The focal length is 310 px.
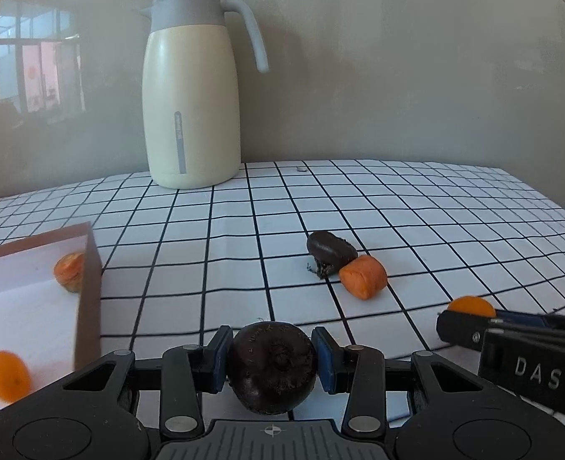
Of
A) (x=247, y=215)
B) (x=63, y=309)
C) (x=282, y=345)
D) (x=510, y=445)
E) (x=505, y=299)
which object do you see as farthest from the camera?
(x=247, y=215)

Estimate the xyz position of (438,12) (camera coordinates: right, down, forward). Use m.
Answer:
(0.287, -0.409, 0.423)

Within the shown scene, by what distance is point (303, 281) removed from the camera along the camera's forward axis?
0.781 ft

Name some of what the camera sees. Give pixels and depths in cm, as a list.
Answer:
- desk (399, 204): 37.0 cm
- cream thermos jug (192, 95): 34.1 cm
- round dark brown fruit (272, 370): 11.2 cm
- shallow pink-rimmed cardboard box (87, 300): 16.5 cm

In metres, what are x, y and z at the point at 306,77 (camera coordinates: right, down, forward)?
(0.040, -0.247, 0.463)

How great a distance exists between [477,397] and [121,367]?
0.329ft

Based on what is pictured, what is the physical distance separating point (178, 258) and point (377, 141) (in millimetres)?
417

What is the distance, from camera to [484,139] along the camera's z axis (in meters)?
0.55

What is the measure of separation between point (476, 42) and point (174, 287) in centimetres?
67.4

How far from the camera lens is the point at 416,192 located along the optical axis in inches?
16.14

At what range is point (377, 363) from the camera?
0.09 metres

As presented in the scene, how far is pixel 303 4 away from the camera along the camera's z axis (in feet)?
1.33

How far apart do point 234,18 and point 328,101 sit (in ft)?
0.68

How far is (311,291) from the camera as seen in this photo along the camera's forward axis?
8.94 inches

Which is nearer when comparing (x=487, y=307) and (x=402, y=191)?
(x=487, y=307)

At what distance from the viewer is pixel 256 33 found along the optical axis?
13.28 inches

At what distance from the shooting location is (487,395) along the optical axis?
0.06m

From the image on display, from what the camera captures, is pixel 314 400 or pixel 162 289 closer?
pixel 314 400
